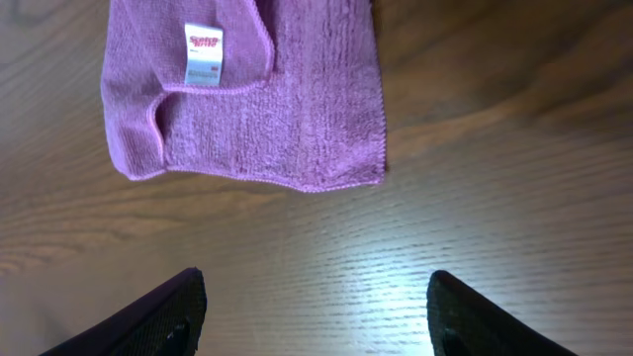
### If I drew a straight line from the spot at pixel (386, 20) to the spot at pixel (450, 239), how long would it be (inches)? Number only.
4.6

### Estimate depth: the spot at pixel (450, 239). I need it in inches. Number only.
6.5

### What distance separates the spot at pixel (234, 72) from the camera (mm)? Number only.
190

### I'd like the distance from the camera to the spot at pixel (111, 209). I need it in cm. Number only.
30.3

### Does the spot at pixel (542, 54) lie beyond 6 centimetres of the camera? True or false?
True

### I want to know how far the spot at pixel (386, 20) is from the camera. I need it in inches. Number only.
6.3

